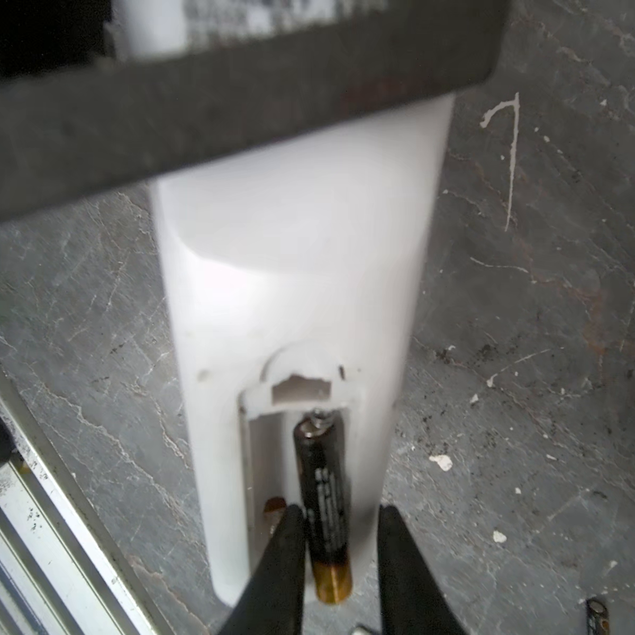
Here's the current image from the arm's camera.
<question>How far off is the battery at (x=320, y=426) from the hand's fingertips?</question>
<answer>roughly 3.3cm</answer>
